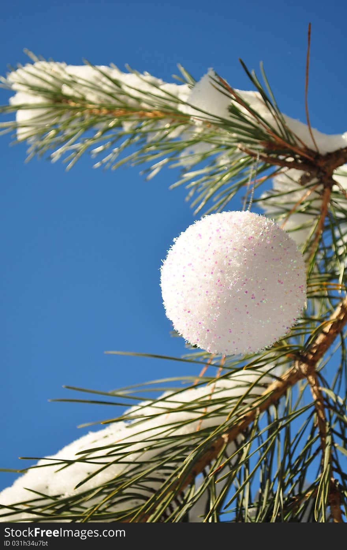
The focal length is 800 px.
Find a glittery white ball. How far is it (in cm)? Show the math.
Position in the image: (233, 283)
Opposite edges: (166, 312), (301, 254)
Size in the image = √((301 − 166)² + (312 − 254)²) = 147 px
Real size ≈ 7.0 cm
Depth = focal length × real size ÷ size in the image = 800 × 7.0 ÷ 147 = 38.1 cm
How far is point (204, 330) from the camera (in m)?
0.382
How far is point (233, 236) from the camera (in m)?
0.382
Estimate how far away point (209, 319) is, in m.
0.378
